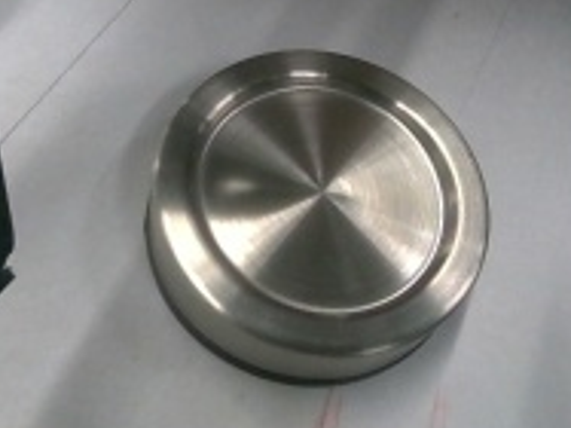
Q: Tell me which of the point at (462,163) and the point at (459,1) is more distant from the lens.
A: The point at (459,1)
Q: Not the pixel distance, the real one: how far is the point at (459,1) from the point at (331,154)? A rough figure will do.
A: 82 millimetres
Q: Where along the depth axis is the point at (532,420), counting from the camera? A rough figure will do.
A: 142 millimetres
